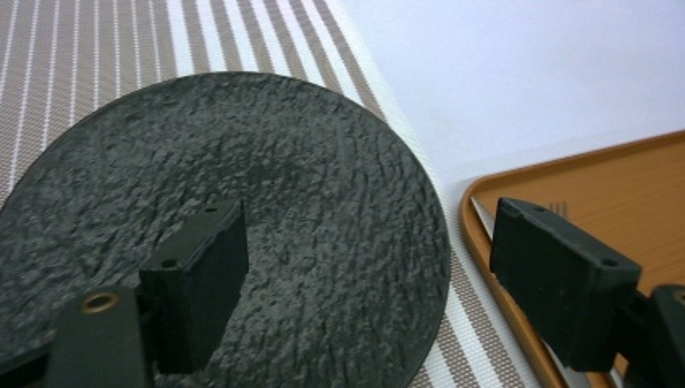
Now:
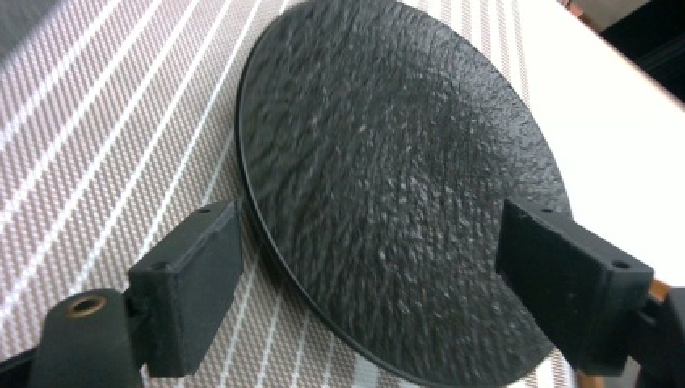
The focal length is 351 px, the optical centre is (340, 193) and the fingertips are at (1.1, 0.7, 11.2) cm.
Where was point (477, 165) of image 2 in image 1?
[305, 182]
